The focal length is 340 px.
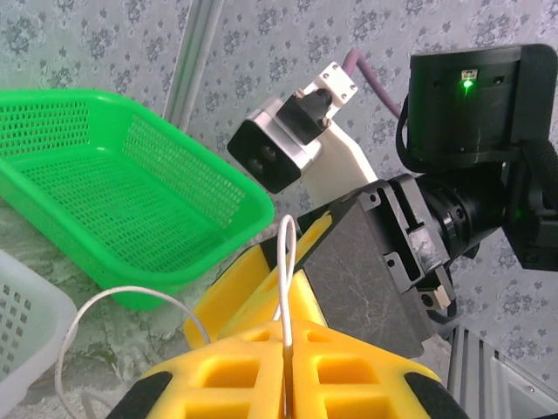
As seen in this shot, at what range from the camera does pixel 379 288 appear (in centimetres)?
12.0

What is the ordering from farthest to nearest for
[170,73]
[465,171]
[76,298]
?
1. [170,73]
2. [76,298]
3. [465,171]

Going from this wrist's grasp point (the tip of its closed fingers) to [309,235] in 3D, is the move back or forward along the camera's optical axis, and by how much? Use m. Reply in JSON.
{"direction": "forward", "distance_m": 0.047}

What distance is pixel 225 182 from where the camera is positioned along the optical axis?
1.740ft

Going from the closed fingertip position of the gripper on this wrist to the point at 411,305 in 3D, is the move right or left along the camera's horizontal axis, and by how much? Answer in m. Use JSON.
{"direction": "right", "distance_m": 0.047}

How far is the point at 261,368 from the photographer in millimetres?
65

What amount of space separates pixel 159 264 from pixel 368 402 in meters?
0.431

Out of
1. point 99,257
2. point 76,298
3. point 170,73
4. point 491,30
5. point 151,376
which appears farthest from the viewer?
point 170,73

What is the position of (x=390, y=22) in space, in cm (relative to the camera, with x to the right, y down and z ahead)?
(16.9, -29.7, 53.7)

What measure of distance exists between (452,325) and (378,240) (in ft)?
1.972

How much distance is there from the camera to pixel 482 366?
22.09 inches

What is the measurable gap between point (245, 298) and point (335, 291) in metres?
0.085

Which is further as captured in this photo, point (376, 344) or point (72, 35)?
point (72, 35)

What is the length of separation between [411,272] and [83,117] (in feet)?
1.901

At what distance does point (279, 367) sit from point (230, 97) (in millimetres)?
711

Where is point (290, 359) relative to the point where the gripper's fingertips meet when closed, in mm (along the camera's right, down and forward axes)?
(0, -4, -22)

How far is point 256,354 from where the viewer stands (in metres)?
0.070

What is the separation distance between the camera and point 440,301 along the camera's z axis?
0.148 meters

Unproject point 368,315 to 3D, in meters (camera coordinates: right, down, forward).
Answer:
(0.029, 0.036, 0.116)

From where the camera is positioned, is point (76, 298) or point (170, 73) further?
point (170, 73)

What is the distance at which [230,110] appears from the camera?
0.725m

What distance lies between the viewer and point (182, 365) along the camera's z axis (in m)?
0.066

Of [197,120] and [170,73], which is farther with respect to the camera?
[197,120]

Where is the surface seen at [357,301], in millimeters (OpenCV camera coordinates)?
(25, 31, 115)

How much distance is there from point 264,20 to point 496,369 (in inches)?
28.97

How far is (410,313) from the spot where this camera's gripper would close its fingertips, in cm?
5.7

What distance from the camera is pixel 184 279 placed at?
0.330 metres
